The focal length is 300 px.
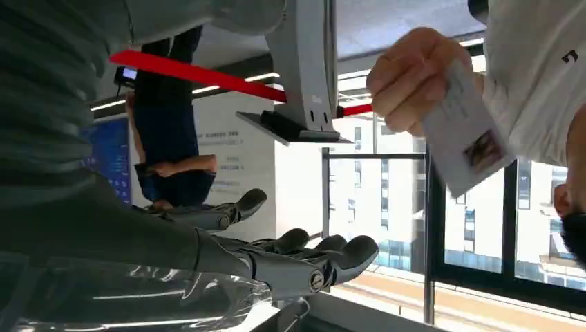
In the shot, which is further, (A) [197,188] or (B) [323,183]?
(B) [323,183]

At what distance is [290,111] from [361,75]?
2.73 m

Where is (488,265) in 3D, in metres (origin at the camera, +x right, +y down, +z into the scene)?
(1.972, 0.979, 2.986)

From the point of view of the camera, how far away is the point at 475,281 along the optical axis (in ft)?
9.88

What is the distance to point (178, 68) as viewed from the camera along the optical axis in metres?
0.90

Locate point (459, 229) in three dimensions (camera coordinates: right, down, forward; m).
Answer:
(1.776, 0.659, 3.167)

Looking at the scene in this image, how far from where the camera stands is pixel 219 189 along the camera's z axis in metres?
3.80

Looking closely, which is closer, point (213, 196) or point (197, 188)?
point (197, 188)

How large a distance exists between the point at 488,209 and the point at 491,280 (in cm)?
69.4

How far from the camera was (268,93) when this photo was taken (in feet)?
3.99

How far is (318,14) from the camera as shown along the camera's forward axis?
4.359ft

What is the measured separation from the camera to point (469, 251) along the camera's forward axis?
10.166ft

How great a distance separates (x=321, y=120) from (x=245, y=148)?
7.737ft

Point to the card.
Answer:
(466, 138)

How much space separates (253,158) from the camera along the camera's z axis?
347.2 centimetres

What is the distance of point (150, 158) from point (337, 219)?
112.90 inches

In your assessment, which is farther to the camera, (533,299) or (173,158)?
(533,299)

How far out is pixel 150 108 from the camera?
177.0cm
